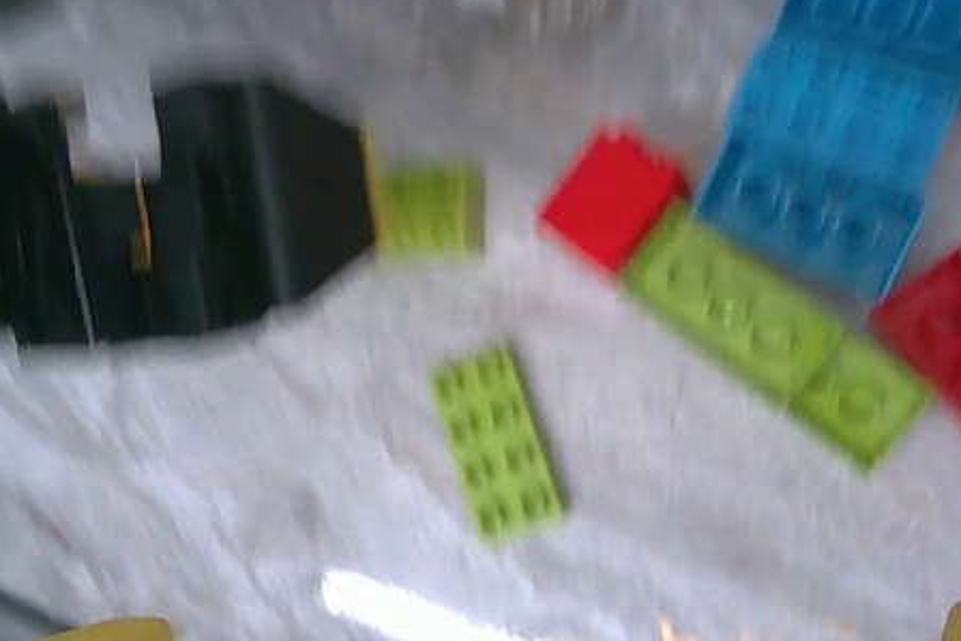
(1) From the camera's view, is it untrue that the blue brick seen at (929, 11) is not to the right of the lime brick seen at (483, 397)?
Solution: Yes.
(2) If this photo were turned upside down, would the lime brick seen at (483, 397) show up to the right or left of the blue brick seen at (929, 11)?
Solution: Right.
